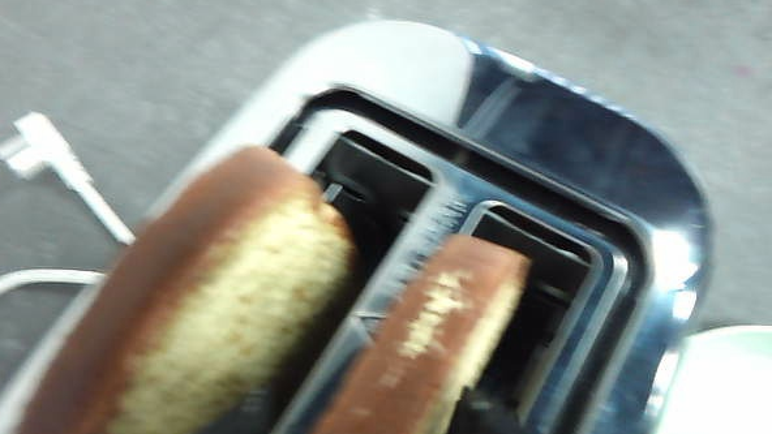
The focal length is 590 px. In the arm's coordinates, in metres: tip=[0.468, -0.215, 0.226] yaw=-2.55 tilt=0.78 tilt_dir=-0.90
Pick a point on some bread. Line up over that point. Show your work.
Bread: at (387, 419)
Where the gripper would land: (364, 406)
Gap right in the image ≈ 0.006 m
Gap up in the image ≈ -0.005 m
Image right, in the arm's axes = (cos(yaw), sin(yaw)) = (cos(-2.55), sin(-2.55)) = (-0.830, -0.558)
Image up, in the arm's axes = (-sin(yaw), cos(yaw)) = (0.558, -0.830)
Move = gap right * image right + gap up * image up = 0.006 * (-0.830, -0.558) + (-0.005) * (0.558, -0.830) = (-0.008, 0.001) m
Target = tip + move = (0.468, -0.215) + (-0.008, 0.001) = (0.460, -0.214) m
Distance to move = sqrt((-0.008)^2 + 0.001^2) = 0.008 m
Lined up before moving (within 0.02 m)? 0.008 < 0.02, so yes
